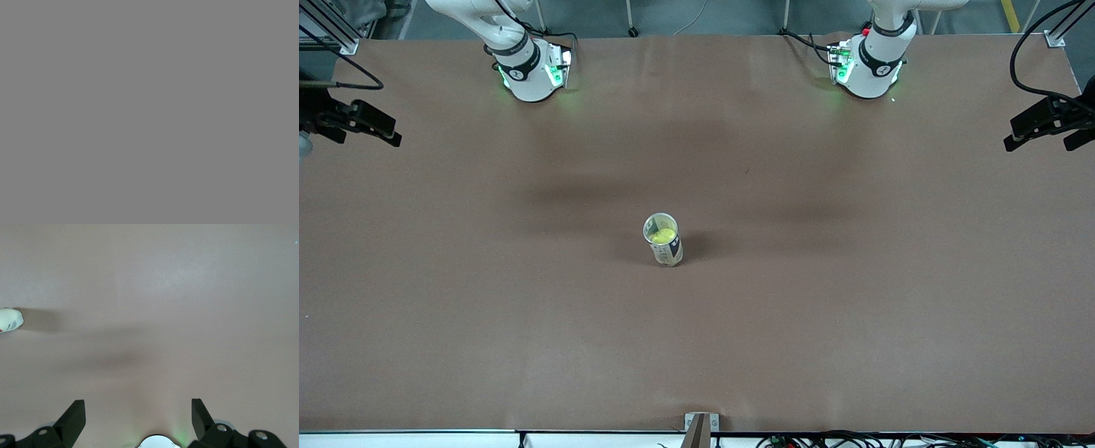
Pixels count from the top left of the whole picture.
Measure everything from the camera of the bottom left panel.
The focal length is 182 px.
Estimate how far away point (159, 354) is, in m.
0.646
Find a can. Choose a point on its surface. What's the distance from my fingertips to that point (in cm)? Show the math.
Where the fingertips would meet: pixel (138, 402), depth ≈ 16.4 cm
Can: pixel (9, 320), depth ≈ 54.6 cm
Ahead = object depth - fingertip depth = 54.6 - 16.4 = 38.2 cm
Right of the fingertips ≈ -41.9 cm
Down from the fingertips ≈ -11.0 cm
Straight-line distance = sqrt(ahead^2 + right^2 + down^2) = sqrt(38.2^2 + (-41.9)^2 + (-11.0)^2) = 57.8 cm
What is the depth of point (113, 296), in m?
0.602
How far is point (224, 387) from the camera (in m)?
0.676
